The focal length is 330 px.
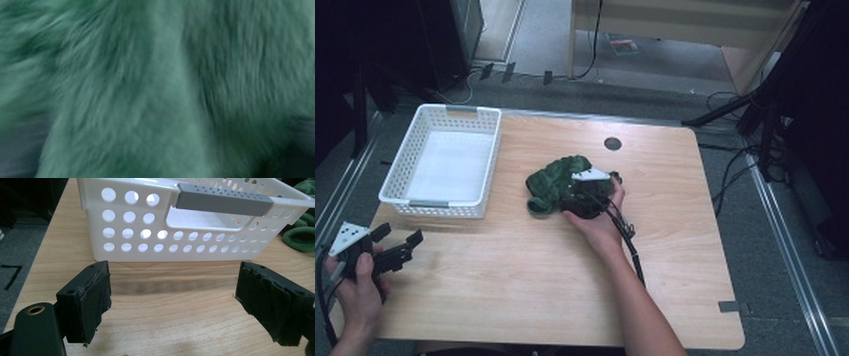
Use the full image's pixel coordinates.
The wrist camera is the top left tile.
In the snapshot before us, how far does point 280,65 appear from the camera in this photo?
0.085m

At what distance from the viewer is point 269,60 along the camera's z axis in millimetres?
85

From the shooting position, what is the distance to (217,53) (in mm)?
83

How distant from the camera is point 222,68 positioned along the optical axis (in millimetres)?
83
